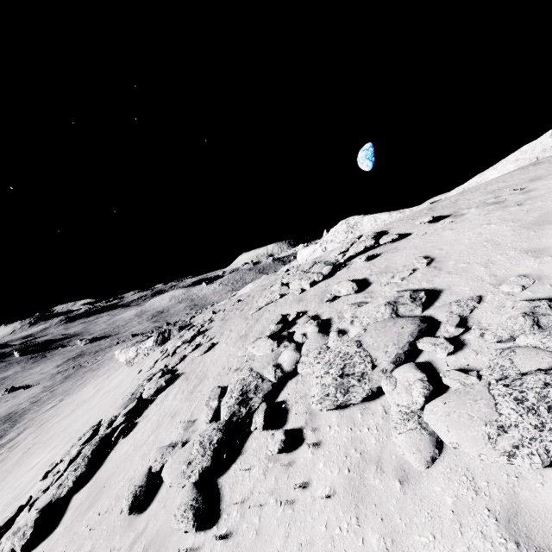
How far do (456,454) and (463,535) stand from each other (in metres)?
0.94

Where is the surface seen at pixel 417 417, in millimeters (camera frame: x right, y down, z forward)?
(2363, 2363, 4625)

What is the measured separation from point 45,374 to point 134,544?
79828 millimetres

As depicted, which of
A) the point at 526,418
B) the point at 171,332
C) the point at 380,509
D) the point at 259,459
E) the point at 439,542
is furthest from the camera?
the point at 171,332

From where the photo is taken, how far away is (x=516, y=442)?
358 cm

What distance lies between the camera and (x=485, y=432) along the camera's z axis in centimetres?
382

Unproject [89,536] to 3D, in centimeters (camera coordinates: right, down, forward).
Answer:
(-470, 655, 695)

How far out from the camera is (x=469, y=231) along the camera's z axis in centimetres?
848

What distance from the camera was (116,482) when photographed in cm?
836

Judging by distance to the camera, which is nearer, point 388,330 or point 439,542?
point 439,542

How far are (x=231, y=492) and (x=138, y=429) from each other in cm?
668

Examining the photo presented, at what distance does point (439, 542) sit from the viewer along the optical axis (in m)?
3.39

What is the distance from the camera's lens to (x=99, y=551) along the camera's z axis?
6.36m

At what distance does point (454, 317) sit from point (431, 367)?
126 cm

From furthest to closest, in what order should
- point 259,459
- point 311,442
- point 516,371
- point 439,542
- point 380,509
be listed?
point 259,459
point 311,442
point 516,371
point 380,509
point 439,542

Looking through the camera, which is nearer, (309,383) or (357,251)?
(309,383)

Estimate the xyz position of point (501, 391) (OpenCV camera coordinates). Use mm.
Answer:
(3313, 1692, 4055)

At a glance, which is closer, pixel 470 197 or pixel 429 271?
pixel 429 271

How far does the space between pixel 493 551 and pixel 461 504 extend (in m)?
0.48

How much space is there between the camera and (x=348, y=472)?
4.67 m

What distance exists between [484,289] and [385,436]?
3947 millimetres

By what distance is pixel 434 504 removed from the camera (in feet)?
12.1

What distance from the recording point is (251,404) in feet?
24.1
